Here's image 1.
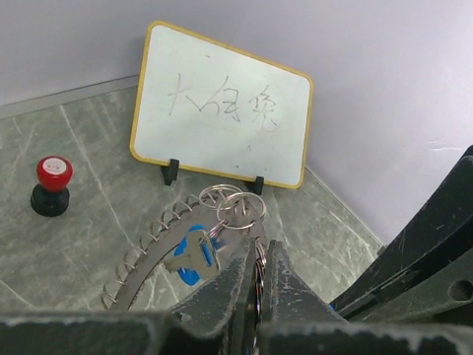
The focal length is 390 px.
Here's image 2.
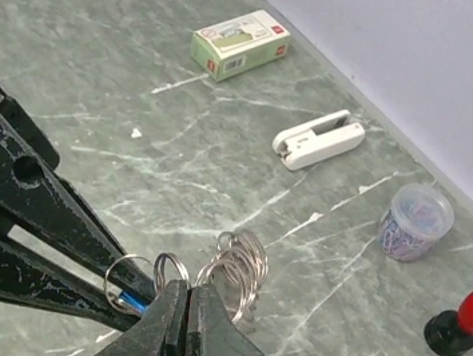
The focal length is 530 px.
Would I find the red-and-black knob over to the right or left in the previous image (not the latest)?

Left.

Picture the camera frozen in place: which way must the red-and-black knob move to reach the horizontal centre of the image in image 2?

Left.

